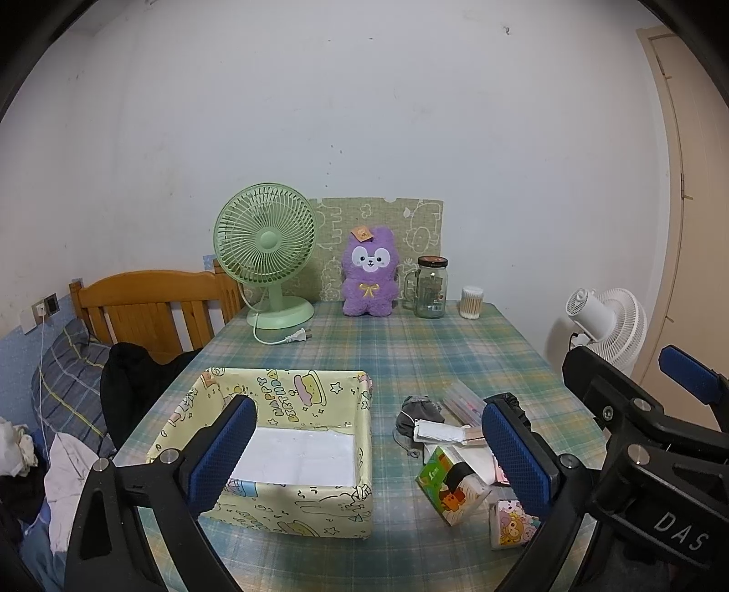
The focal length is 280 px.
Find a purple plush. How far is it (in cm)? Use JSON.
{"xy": [370, 288], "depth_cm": 65.5}
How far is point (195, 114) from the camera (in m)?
0.54
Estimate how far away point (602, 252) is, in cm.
70.4
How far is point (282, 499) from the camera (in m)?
0.17
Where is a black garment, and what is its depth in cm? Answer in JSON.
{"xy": [132, 381], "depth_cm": 61.3}
